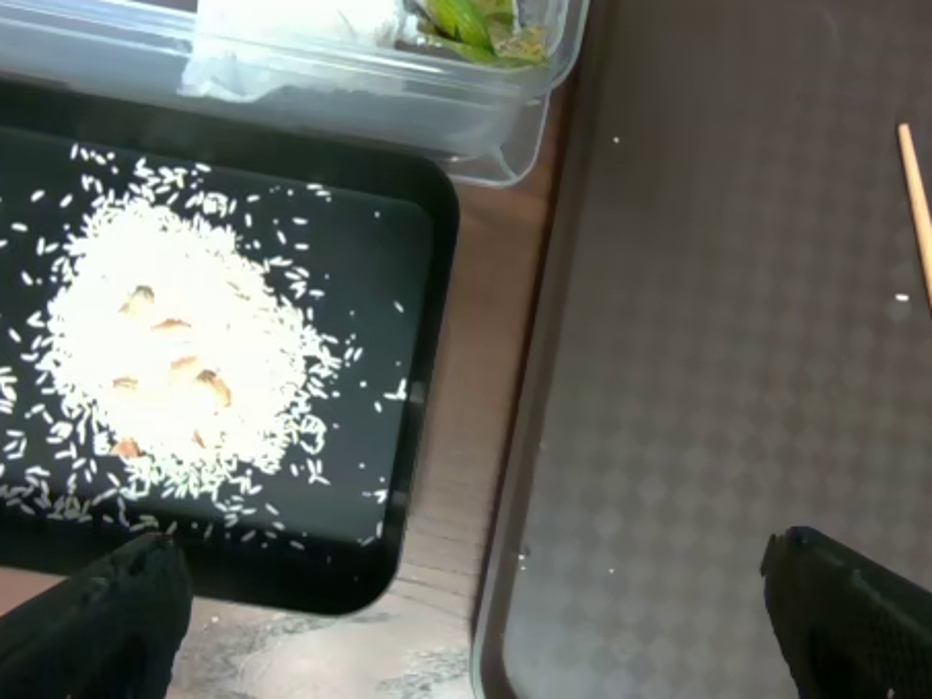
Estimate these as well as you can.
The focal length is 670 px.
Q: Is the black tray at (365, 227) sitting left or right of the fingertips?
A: left
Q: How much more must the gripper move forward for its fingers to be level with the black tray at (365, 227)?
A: 22.9 centimetres
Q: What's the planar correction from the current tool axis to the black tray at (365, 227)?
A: left: 4.9 centimetres / down: 2.1 centimetres
